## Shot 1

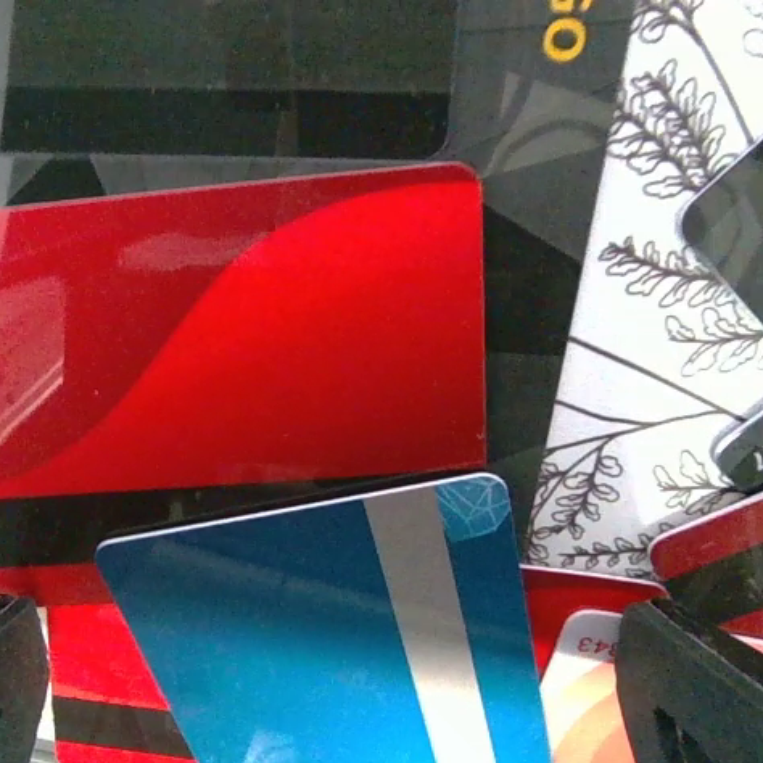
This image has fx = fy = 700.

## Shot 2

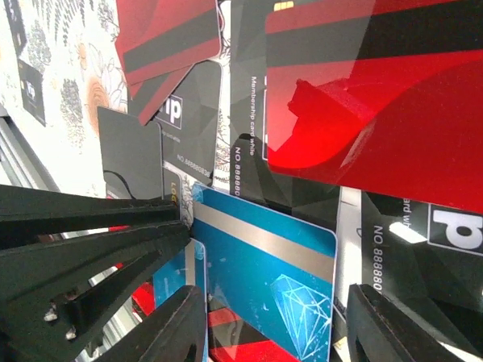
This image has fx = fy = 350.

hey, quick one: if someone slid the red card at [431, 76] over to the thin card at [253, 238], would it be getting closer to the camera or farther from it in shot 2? Farther
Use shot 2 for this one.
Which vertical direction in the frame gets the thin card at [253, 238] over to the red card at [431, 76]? Up
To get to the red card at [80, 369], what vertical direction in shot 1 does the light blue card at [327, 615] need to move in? Up
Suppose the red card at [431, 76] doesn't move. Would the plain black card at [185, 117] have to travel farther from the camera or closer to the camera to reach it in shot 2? Closer
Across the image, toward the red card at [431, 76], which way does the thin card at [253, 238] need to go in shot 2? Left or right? Right
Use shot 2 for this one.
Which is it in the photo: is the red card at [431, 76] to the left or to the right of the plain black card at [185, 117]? Right
